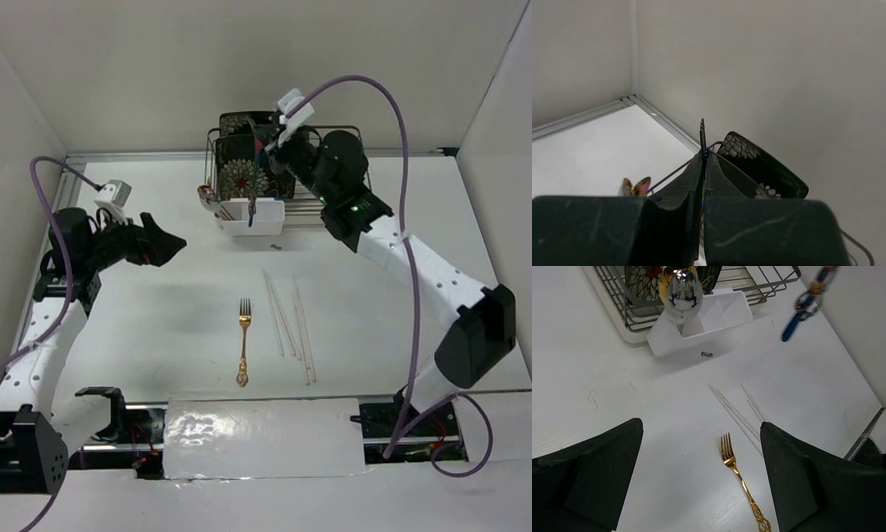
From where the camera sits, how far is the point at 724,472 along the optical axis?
394 mm

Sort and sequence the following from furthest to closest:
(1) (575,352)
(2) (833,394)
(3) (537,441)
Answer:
(2) (833,394)
(1) (575,352)
(3) (537,441)

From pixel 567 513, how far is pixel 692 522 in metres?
0.309

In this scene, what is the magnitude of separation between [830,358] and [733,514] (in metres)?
0.580

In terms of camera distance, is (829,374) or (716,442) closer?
(716,442)

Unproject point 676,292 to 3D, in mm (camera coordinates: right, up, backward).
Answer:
(-31, 103, -207)

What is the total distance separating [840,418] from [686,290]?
0.587m

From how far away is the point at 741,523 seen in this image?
1.239 feet

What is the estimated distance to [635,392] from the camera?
0.369 meters

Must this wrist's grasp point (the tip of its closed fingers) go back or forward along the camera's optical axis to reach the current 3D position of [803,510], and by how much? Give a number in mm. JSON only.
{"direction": "back", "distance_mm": 68}

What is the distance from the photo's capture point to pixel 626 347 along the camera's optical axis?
388 mm

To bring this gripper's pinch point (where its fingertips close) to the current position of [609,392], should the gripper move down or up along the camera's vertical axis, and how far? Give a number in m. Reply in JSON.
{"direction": "up", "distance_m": 0.030}

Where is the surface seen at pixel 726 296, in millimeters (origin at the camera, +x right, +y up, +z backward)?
(28, 166, -342)

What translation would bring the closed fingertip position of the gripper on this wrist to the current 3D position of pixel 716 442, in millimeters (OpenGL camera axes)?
(20, -61, -258)

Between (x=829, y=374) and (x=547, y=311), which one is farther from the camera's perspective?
(x=829, y=374)

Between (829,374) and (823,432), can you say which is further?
(829,374)

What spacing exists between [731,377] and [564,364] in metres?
0.308

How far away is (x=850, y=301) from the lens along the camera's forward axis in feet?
2.317

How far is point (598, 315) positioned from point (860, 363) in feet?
2.672

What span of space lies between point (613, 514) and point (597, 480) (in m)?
0.028

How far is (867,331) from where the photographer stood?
27.59 inches

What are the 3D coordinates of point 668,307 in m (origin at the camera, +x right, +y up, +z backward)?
(-0.042, 0.096, -0.224)

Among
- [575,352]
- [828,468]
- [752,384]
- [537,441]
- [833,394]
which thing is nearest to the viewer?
[828,468]

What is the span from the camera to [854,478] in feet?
0.175

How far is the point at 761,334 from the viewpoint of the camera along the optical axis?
57.2cm

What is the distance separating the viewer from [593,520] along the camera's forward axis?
8.9cm

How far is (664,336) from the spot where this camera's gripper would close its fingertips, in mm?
206
